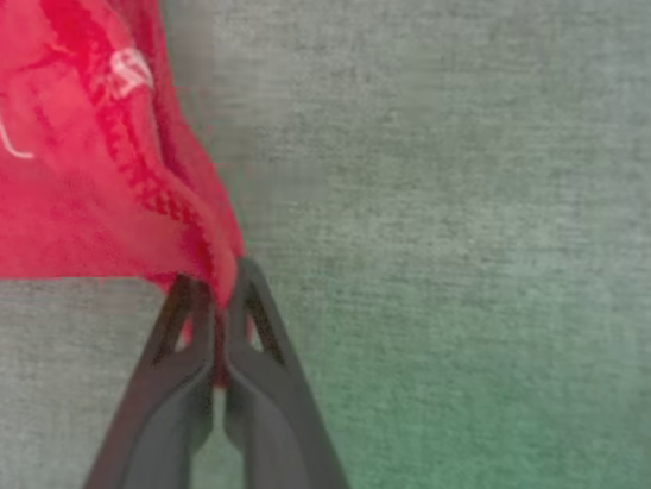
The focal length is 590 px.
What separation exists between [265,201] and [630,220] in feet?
0.218

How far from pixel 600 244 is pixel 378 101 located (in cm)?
4.8

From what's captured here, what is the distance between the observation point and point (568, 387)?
0.392ft

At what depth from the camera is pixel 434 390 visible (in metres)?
0.120

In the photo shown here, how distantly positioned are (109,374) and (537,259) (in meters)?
0.087

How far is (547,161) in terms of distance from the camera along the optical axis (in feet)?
0.387

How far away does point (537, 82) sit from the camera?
0.386 feet

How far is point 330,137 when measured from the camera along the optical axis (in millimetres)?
118

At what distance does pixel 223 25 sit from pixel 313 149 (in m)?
0.032

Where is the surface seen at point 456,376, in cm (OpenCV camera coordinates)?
(2.4, 2.4, 12.0)

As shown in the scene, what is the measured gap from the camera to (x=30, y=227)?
114 millimetres

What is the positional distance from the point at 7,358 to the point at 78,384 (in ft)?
0.057

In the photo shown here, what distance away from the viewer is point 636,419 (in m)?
0.119

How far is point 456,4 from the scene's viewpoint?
0.386 ft

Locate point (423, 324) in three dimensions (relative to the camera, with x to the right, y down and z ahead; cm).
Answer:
(1.8, 1.5, 12.0)

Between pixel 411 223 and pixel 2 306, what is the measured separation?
0.288 ft

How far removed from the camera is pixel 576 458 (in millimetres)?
120

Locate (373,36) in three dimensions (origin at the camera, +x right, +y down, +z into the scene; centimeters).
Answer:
(1.0, -4.2, 11.8)
